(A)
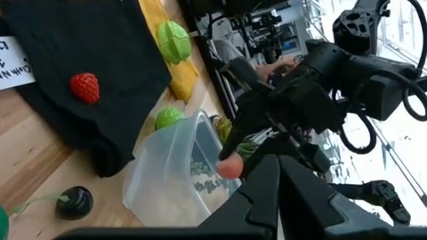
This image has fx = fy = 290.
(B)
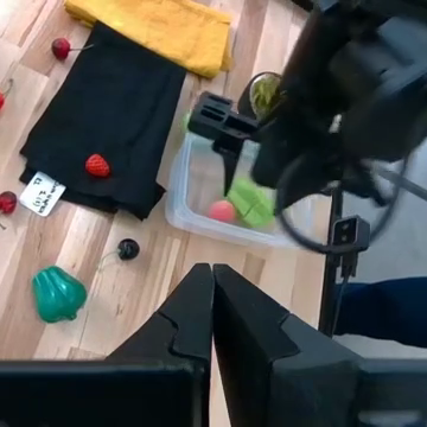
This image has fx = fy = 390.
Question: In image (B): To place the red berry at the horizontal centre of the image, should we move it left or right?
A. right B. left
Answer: A. right

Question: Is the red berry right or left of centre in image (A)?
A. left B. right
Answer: A. left

